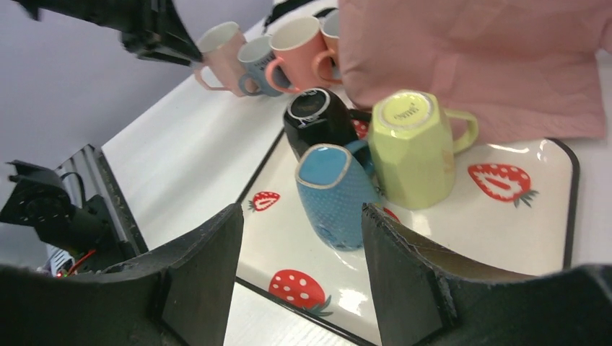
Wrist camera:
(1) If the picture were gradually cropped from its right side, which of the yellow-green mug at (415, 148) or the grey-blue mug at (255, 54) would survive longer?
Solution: the grey-blue mug
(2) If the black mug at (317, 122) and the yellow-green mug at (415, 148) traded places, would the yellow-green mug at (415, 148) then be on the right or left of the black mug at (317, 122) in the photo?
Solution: left
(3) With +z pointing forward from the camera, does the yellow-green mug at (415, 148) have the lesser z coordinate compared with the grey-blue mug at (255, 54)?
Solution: yes
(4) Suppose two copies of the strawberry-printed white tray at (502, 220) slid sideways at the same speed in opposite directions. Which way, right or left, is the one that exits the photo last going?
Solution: left
